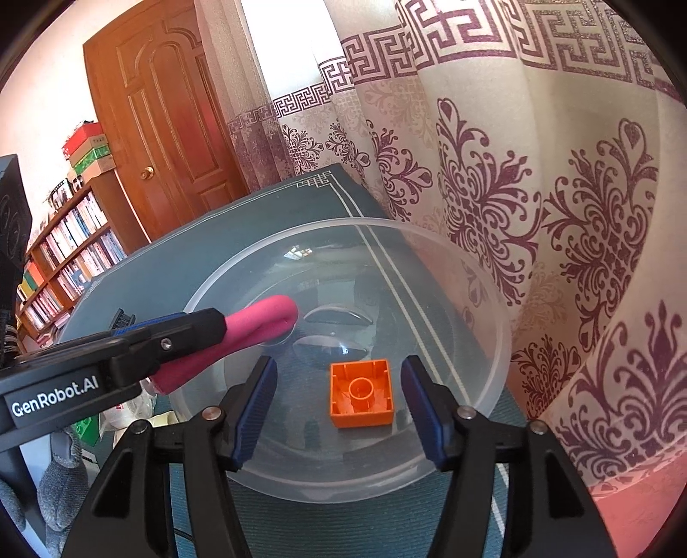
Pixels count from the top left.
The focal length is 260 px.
Q1. So how much further back is the surface at (357, 323) than the surface at (548, 419), then? Report lengths in cm. No need to be exact. Digits only.
A1. 10

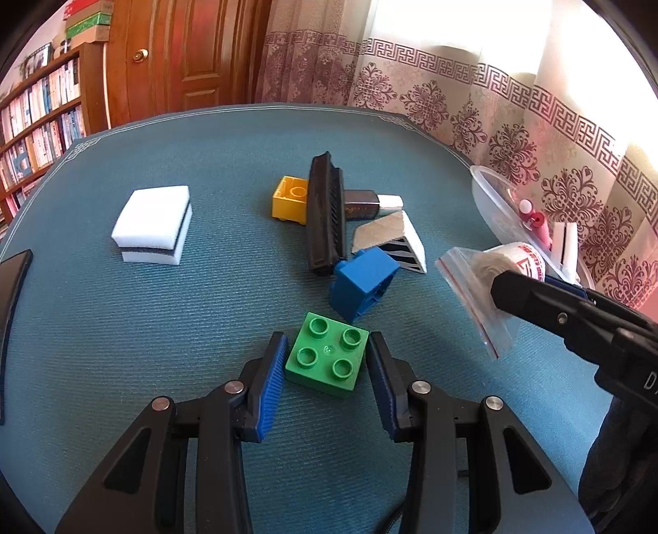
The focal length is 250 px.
Q2. So how much further back is the surface at (133, 146) than the surface at (466, 350), then? Report lengths in cm. No need to be exact. Digits only.
A2. 11

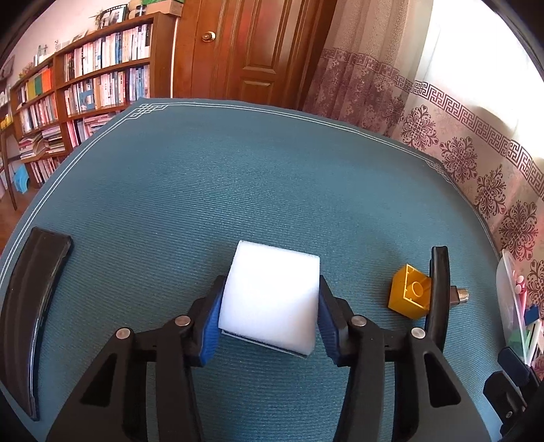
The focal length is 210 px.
Q3. So how much further back is the surface at (205, 122) than the surface at (373, 331), then? Report lengths in cm. No need to be exact. Digits only.
A3. 21

